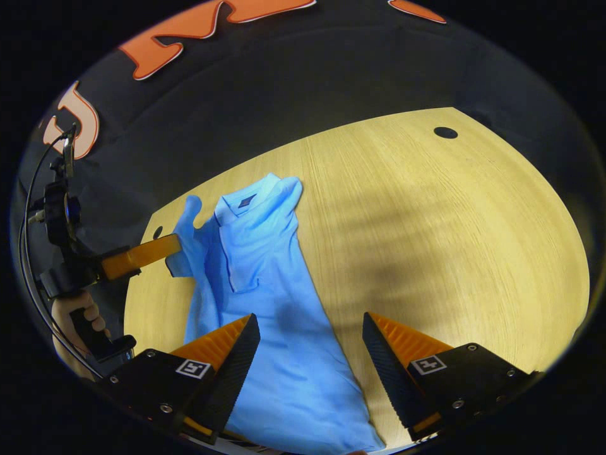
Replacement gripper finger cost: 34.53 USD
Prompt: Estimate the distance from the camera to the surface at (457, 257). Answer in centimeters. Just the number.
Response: 19.5

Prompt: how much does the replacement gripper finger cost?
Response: 34.53 USD

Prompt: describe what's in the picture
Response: A wrist-style fisheye view shows a blue collared shirt laid on a light wood tabletop, with a hand-held gripper on the left and black and orange gripper fingers in the foreground.

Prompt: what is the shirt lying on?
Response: The shirt is lying on a light wood table.

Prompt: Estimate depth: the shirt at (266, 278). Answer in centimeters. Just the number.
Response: 27.9

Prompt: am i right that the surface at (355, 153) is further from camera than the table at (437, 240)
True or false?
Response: True

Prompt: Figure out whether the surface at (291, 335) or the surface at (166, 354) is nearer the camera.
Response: surface at (166, 354)

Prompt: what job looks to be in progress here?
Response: Someone seems to be handling or folding clothing with hand-held grippers.

